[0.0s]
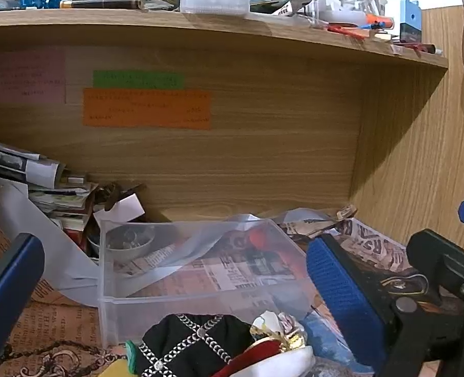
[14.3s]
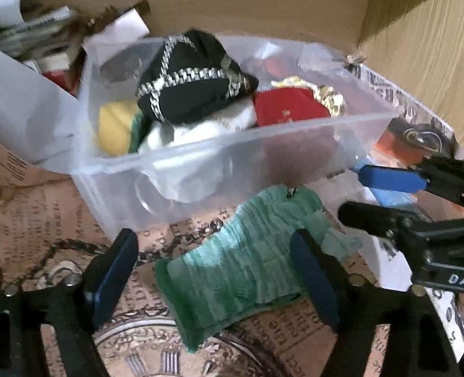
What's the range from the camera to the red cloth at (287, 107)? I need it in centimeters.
That's 18 cm.
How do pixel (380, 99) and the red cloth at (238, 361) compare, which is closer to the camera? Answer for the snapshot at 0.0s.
I'd say the red cloth at (238, 361).
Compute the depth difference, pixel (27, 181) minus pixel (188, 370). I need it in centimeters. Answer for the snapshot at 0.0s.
It's 10 cm farther away.
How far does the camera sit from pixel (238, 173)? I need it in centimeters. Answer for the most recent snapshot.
14 cm from the camera.
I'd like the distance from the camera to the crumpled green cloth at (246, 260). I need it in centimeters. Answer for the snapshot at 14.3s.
Around 13 cm.
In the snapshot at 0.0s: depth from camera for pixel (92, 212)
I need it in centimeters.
Maybe 44 cm.
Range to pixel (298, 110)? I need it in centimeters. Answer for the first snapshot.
Close to 55 cm.
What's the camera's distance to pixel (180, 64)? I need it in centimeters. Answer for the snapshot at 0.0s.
About 46 cm from the camera.
